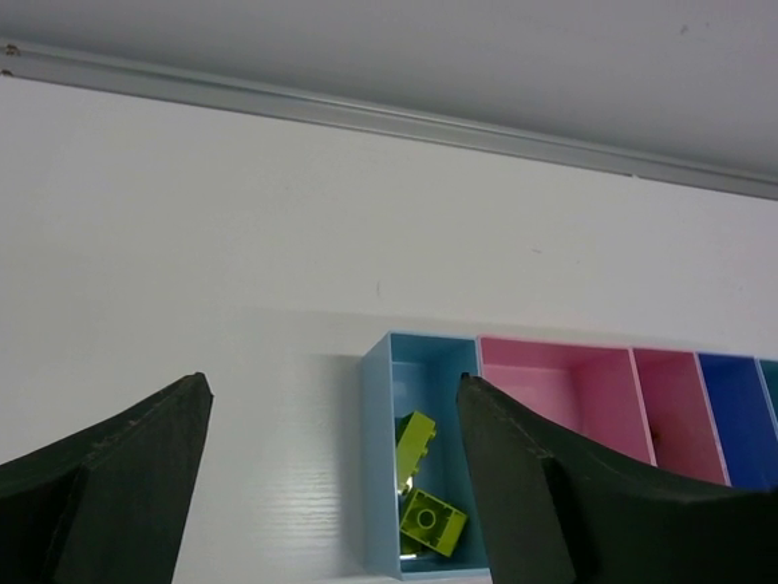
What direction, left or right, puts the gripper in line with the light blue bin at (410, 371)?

Right

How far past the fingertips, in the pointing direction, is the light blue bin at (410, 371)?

About 17.7 cm

